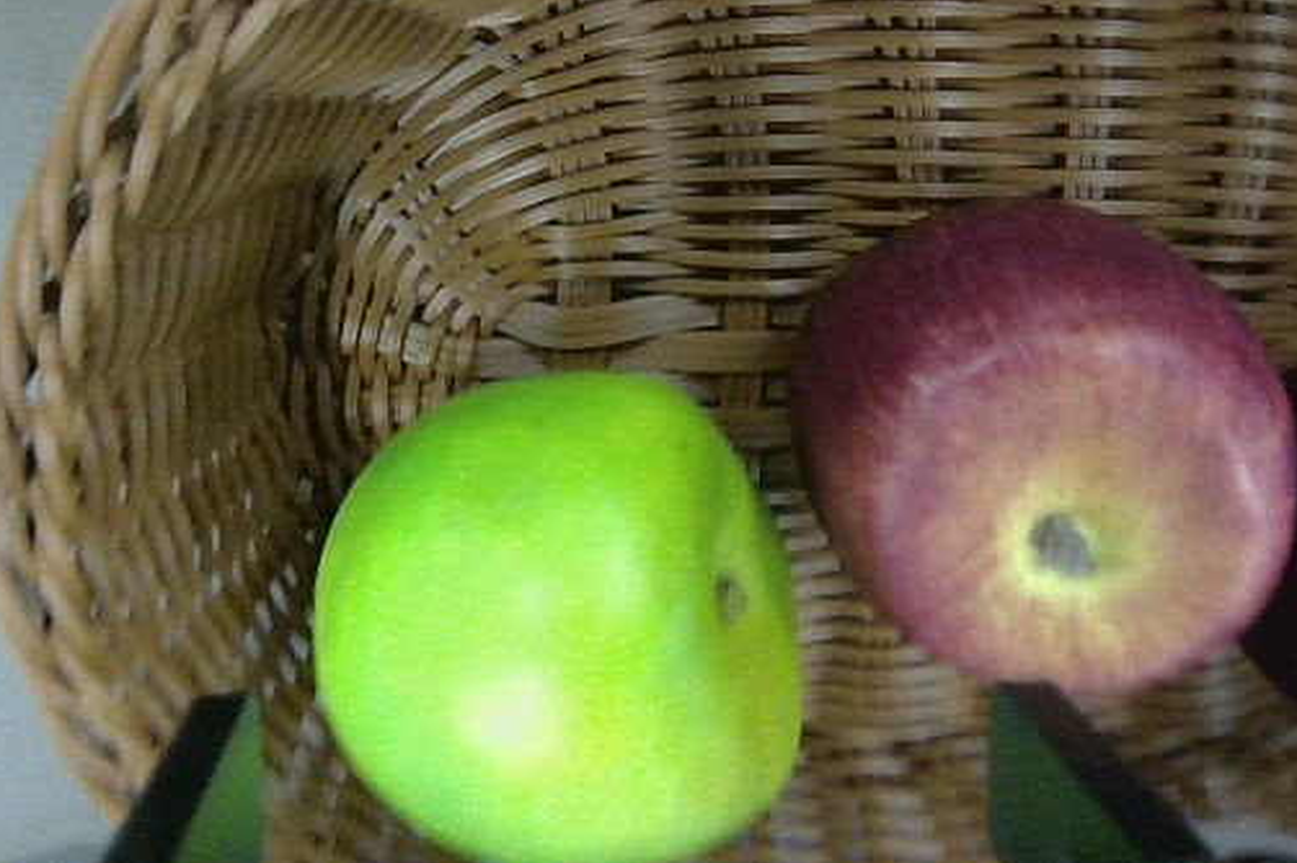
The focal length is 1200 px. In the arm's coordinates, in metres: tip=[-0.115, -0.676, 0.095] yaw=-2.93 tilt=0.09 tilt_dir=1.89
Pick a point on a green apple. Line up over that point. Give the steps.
Green apple: pixel (621, 662)
Spot straight below the gripper: (605, 642)
Error right in the image ≈ 0.002 m
Error up in the image ≈ -0.004 m
Image right, in the arm's axes = (cos(yaw), sin(yaw)) = (cos(-2.93), sin(-2.93)) = (-0.978, -0.210)
Image up, in the arm's axes = (-sin(yaw), cos(yaw)) = (0.210, -0.978)
Move = error right · image right + error up · image up = 0.002 · (-0.978, -0.210) + (-0.004) · (0.210, -0.978) = (-0.003, 0.003) m
Goal = tip + move = (-0.115, -0.676) + (-0.003, 0.003) = (-0.118, -0.673) m
Distance to move = √((-0.003)² + 0.003²) = 0.004 m
Lined up before the move (within 0.02 m)? 0.004 < 0.02, so yes
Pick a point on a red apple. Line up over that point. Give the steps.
Red apple: pixel (1042, 417)
Spot straight below the gripper: (605, 642)
Error right in the image ≈ 0.061 m
Error up in the image ≈ 0.034 m
Image right, in the arm's axes = (cos(yaw), sin(yaw)) = (cos(-2.93), sin(-2.93)) = (-0.978, -0.210)
Image up, in the arm's axes = (-sin(yaw), cos(yaw)) = (0.210, -0.978)
Move = error right · image right + error up · image up = 0.061 · (-0.978, -0.210) + 0.034 · (0.210, -0.978) = (-0.053, -0.046) m
Goal = tip + move = (-0.115, -0.676) + (-0.053, -0.046) = (-0.168, -0.722) m
Distance to move = √((-0.053)² + (-0.046)²) = 0.070 m
Lined up before the move (within 0.02 m)? 0.070 ≥ 0.02, so no
